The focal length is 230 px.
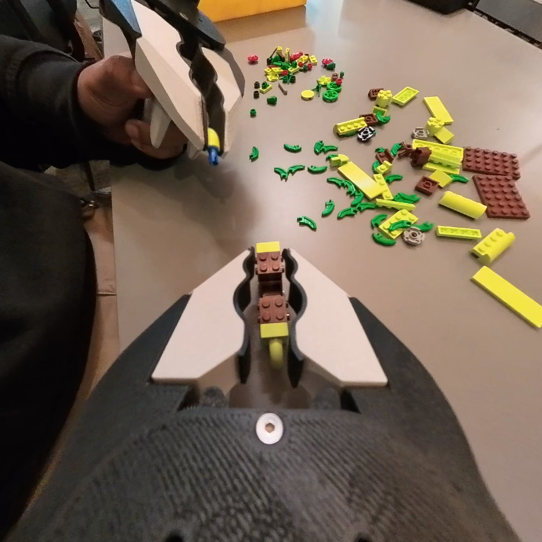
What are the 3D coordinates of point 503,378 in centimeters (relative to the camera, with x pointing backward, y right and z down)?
(-14.4, 14.7, 6.8)

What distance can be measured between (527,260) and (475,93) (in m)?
0.232

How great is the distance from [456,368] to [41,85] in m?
0.404

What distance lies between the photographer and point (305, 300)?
92 mm

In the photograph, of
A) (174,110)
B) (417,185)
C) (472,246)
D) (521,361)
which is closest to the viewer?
(174,110)

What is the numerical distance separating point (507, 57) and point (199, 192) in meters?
0.451

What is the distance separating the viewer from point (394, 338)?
7.6 centimetres

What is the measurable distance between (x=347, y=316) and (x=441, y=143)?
26.4 cm

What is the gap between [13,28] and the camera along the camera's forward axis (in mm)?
608

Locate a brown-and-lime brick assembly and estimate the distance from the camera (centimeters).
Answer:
(270, 286), 15.6 centimeters

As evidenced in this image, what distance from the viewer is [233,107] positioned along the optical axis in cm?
14.1

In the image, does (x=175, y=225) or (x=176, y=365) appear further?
(x=175, y=225)

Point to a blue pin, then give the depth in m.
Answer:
(213, 143), 0.123 m

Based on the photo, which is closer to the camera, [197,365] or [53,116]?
[197,365]

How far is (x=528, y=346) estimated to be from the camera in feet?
0.496

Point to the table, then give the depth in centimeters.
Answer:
(181, 222), 20.7 centimeters

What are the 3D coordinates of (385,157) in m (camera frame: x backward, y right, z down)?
(-0.229, 0.115, -0.114)

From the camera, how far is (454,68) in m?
0.301

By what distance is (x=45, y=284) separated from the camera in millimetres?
148

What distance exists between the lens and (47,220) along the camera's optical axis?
167 mm
